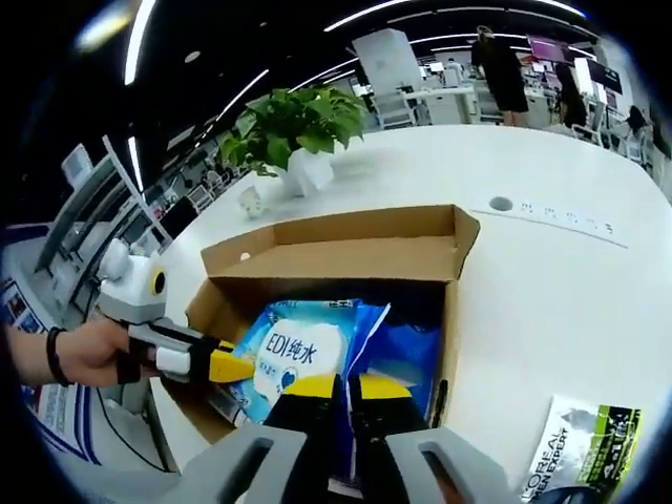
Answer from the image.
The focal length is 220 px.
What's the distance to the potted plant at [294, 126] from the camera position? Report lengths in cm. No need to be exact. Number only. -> 41
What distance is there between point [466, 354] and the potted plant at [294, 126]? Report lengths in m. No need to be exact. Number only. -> 0.52
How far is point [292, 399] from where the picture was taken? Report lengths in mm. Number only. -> 76
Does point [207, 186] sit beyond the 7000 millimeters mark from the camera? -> No
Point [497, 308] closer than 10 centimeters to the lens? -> No
